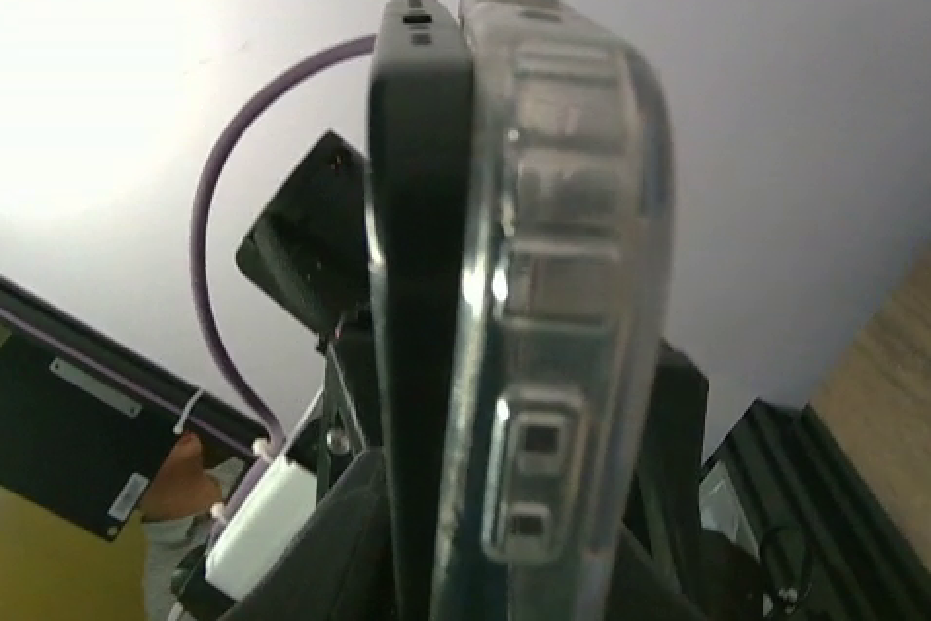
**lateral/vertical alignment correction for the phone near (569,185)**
right by 0.007 m, up by 0.052 m

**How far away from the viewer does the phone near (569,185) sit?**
0.052 m

